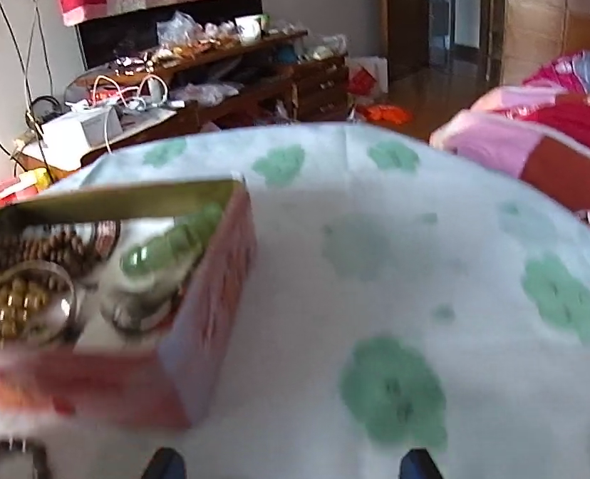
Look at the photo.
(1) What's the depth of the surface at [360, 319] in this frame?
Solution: 0.213 m
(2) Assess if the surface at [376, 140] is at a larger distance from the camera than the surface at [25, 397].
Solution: Yep
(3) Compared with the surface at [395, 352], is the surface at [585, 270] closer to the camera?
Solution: Nope
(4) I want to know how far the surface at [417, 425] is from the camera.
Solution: 0.158 m
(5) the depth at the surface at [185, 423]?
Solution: 0.163 m
